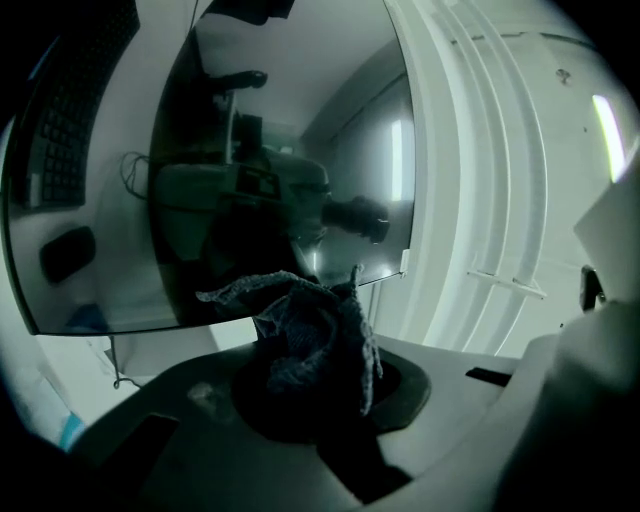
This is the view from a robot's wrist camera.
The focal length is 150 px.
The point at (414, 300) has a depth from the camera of seven hundred eleven millimetres.
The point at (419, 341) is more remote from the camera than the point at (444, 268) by one hundred forty millimetres.
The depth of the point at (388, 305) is eight hundred millimetres.
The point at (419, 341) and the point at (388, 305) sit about four hundred one millimetres from each other.
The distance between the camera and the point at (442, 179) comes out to six hundred fourteen millimetres.
